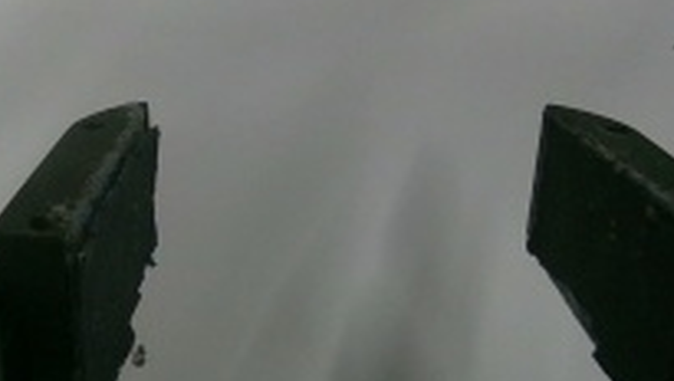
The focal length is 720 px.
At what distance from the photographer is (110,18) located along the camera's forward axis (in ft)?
0.621

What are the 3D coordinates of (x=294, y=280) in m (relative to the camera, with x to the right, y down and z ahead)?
(-0.009, 0.018, 0.150)

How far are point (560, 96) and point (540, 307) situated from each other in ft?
0.195

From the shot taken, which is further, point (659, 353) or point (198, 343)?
point (198, 343)

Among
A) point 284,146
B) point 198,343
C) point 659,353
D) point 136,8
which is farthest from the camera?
point 136,8

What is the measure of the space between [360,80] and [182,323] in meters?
0.077

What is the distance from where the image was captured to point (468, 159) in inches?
6.73

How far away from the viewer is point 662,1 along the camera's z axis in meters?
0.207

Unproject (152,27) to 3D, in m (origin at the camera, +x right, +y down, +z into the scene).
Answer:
(-0.050, -0.044, 0.188)

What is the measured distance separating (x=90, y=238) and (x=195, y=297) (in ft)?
0.256

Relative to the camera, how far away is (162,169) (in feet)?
0.536

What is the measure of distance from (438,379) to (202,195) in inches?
2.48

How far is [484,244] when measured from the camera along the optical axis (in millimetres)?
159

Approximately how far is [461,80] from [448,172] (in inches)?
1.18

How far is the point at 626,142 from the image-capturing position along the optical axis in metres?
0.092

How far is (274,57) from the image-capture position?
0.185 metres

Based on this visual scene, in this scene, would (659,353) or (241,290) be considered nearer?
(659,353)

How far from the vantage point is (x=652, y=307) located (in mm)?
81

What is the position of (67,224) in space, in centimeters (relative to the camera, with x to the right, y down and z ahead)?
(-2.6, 0.3, 6.8)

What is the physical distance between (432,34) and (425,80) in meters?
0.018

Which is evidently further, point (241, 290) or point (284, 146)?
point (284, 146)

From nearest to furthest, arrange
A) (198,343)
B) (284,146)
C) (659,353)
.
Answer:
(659,353) < (198,343) < (284,146)

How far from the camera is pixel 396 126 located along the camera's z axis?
0.574 ft
